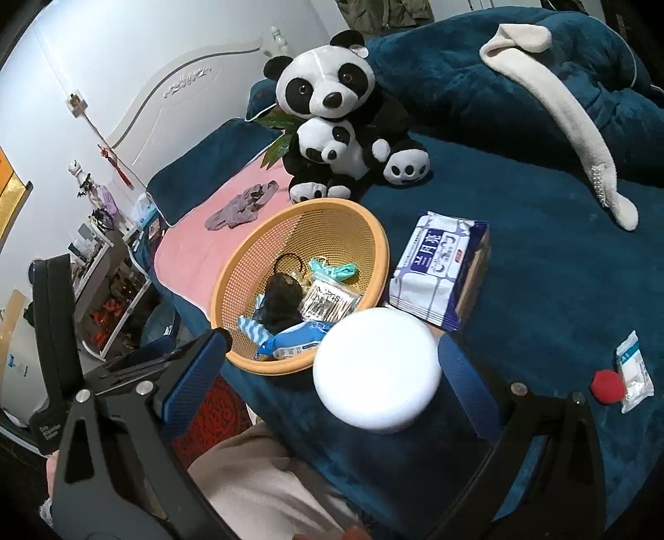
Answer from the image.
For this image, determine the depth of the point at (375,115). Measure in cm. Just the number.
46.1
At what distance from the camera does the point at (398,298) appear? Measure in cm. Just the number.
25.3
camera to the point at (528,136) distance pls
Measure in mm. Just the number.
347
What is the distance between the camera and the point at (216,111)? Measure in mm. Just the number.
1029
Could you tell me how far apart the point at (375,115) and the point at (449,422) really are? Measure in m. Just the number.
0.543
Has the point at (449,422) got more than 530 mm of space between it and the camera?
No
